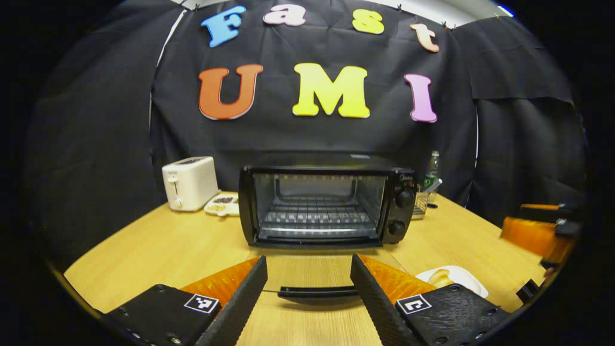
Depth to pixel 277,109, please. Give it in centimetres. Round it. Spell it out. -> Seventy-one centimetres.
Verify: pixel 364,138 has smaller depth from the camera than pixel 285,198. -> No.
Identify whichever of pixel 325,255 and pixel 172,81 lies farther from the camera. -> Pixel 172,81.
